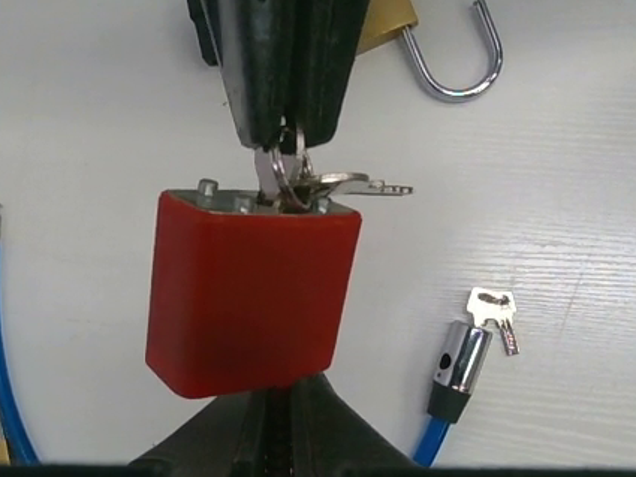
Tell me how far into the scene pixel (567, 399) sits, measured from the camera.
roughly 0.354 m
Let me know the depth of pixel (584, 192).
roughly 0.371 m
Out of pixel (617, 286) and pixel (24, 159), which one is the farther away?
pixel (24, 159)
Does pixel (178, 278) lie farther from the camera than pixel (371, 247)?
no
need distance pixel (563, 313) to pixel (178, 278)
roughly 0.328 m
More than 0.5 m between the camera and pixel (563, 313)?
no
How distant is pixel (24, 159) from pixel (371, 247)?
roughly 0.280 m
